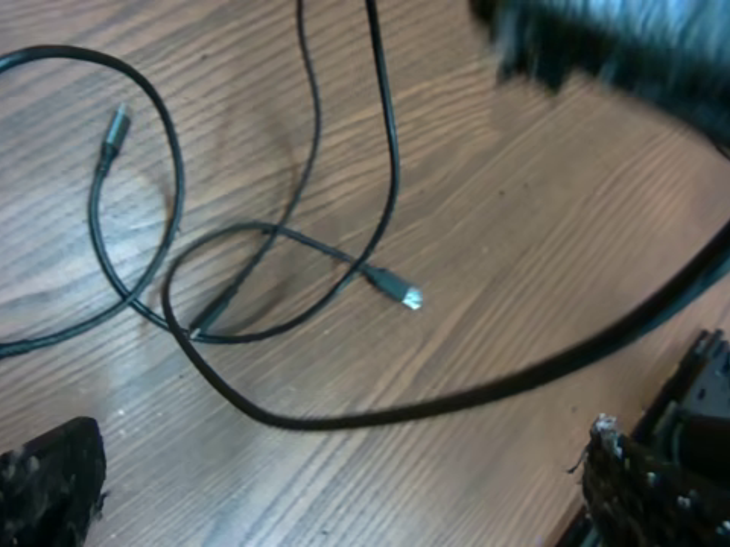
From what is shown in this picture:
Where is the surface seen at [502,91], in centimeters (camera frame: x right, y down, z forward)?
(12.3, -16.2, 44.4)

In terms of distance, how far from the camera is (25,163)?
255mm

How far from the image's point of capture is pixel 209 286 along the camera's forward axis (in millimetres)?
293

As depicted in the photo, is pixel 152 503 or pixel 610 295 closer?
pixel 152 503

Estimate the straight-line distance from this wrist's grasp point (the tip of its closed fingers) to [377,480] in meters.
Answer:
0.26

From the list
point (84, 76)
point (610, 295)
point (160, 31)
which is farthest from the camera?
point (610, 295)

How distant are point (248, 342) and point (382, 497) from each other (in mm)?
138

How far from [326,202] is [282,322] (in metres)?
0.09

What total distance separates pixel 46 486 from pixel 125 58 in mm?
282

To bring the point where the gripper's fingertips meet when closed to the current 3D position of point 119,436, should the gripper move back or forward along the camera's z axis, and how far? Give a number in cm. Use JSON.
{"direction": "forward", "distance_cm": 16.3}

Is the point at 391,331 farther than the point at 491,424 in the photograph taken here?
No

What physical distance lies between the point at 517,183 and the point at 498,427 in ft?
0.68

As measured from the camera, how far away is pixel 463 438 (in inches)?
14.47

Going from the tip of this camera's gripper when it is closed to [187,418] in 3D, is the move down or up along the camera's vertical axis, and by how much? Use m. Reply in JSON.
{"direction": "down", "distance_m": 0.048}

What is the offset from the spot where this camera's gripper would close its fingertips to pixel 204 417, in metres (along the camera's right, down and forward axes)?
(-0.089, 0.049, 0.185)

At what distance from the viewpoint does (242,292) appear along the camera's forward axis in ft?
0.99

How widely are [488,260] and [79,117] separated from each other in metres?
0.30

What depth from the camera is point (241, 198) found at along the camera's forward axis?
311 millimetres

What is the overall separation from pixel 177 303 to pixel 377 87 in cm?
21.9

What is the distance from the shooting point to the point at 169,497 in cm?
26.6

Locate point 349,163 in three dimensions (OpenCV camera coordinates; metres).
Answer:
(-0.012, -0.079, 0.354)

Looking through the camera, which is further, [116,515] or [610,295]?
[610,295]

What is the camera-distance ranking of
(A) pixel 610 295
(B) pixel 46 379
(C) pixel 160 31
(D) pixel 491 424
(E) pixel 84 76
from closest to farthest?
(B) pixel 46 379
(E) pixel 84 76
(C) pixel 160 31
(D) pixel 491 424
(A) pixel 610 295

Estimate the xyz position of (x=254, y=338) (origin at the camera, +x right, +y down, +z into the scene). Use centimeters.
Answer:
(-6.8, 4.0, 30.2)

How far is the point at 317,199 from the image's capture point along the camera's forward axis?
0.34 meters

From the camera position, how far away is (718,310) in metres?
0.57

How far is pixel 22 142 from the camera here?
0.839 feet
